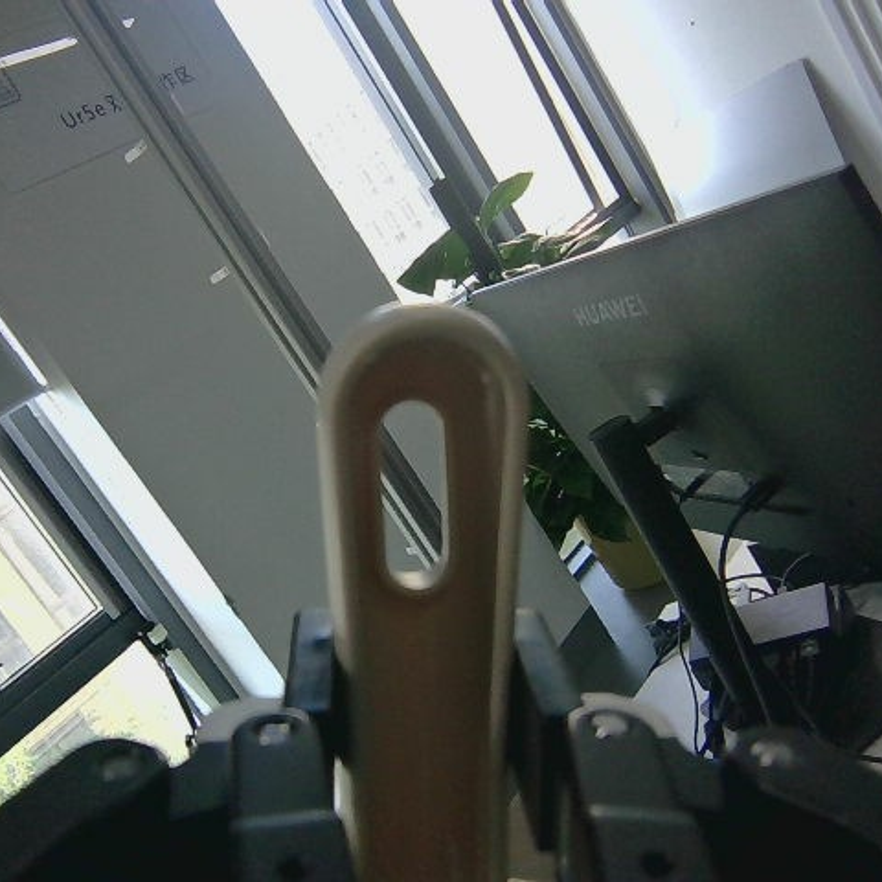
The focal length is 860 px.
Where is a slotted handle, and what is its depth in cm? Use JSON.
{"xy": [421, 638], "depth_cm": 13.4}
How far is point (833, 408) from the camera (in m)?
0.59
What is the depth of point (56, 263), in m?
1.74
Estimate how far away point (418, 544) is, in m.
0.77
